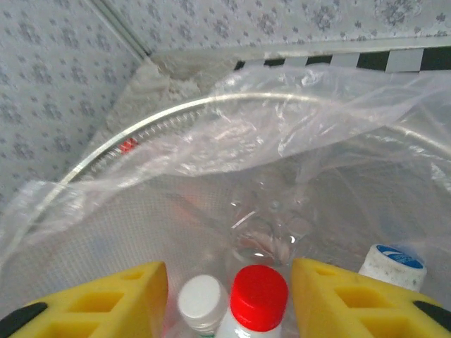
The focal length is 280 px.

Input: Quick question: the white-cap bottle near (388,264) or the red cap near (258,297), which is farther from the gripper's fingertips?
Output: The white-cap bottle.
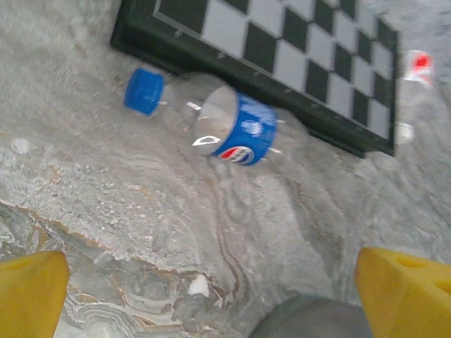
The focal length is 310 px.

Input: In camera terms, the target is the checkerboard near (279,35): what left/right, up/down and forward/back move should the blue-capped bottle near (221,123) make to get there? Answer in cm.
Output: Right: 5.8 cm, up: 8.9 cm and forward: 6.1 cm.
